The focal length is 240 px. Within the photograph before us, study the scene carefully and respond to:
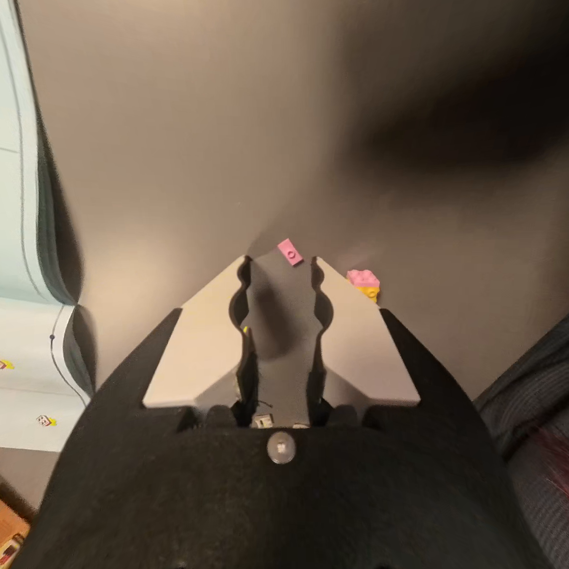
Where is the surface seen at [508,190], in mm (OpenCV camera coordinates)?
(131, -55, 140)

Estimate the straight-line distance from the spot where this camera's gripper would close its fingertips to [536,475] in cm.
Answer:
29.9

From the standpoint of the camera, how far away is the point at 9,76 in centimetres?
10.5

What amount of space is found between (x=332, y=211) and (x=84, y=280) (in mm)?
165

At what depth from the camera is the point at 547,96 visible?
118 mm

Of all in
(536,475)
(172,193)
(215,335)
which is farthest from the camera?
(536,475)

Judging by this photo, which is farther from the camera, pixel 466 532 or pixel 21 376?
pixel 21 376

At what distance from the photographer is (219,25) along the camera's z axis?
0.102m

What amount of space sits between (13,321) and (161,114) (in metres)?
0.162

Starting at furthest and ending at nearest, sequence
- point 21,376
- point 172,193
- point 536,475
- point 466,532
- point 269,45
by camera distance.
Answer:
point 536,475 > point 21,376 > point 172,193 > point 269,45 > point 466,532

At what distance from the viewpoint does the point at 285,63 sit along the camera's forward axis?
4.27 inches

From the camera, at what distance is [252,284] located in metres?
0.163

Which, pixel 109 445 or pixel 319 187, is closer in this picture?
pixel 109 445

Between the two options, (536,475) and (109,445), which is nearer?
(109,445)

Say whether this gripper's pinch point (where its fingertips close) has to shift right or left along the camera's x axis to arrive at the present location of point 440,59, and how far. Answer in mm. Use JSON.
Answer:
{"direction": "right", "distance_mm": 71}

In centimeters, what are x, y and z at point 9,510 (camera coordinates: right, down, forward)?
(-32.2, 26.4, 28.0)

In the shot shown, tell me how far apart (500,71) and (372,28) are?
0.214ft

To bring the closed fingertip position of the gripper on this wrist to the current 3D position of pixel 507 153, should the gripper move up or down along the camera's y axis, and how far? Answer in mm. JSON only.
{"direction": "up", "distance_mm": 56}

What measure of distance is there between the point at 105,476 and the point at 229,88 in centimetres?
14.6

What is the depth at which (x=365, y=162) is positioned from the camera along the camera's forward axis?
5.11 inches

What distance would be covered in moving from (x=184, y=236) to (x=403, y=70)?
0.460ft

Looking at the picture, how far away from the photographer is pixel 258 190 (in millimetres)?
134

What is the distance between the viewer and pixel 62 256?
0.147 meters

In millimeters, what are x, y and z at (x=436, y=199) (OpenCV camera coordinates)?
(90, -50, 140)

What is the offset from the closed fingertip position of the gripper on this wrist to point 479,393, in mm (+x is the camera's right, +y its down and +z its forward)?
(186, 119, 76)

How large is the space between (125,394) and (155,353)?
0.046 feet

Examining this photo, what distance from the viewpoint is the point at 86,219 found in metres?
0.137
